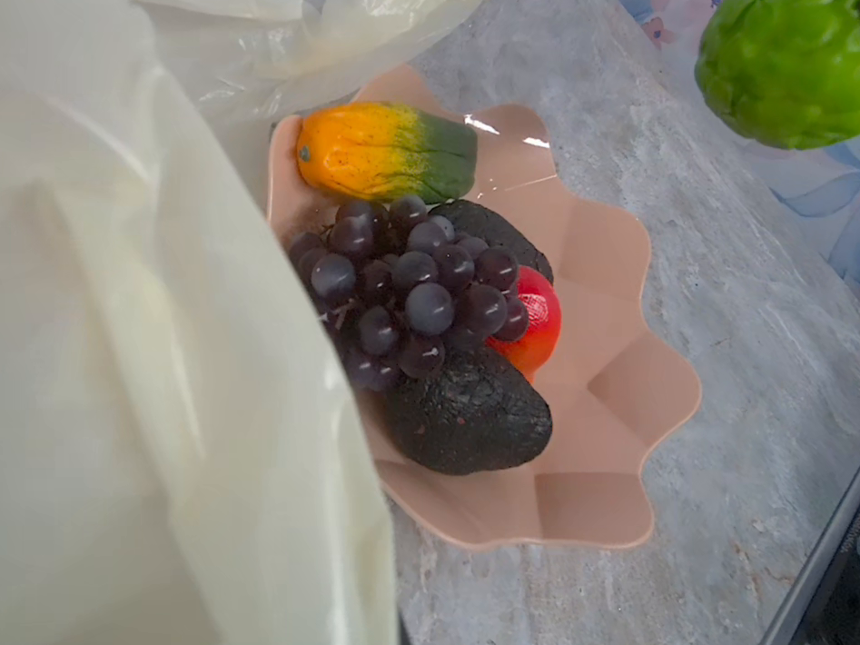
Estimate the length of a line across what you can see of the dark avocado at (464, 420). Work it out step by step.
Physical size ≈ 6.3 cm
Endpoints: (406, 455), (529, 383)
Apparent size = √((529 - 406)² + (455 - 383)²) = 143 px
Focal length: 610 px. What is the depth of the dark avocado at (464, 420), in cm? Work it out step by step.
Depth = focal length × physical size / apparent size = 610 × 6.3 / 143 = 26.9 cm
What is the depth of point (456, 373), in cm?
26.3
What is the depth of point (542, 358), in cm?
30.3
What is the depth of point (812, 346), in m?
0.514
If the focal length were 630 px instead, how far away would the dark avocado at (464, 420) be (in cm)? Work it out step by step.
Depth = focal length × physical size / apparent size = 630 × 6.3 / 143 = 27.8 cm
